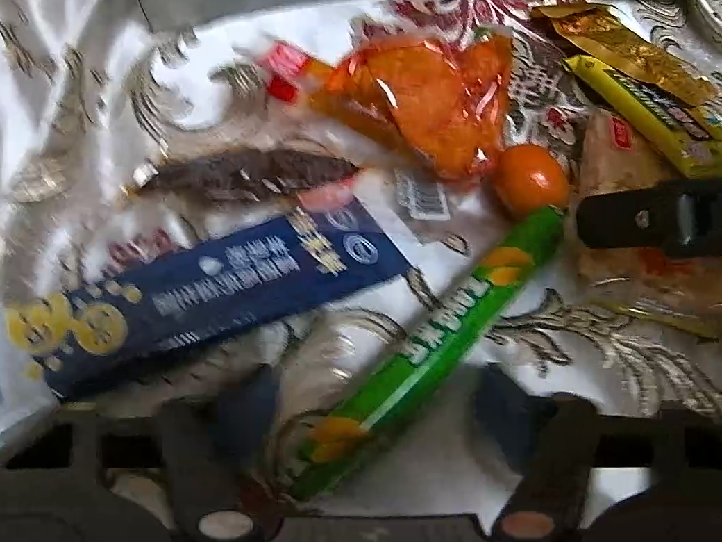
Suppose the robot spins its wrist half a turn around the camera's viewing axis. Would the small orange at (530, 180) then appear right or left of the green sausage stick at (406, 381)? left
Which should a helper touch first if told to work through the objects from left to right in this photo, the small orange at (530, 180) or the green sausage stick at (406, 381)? the green sausage stick
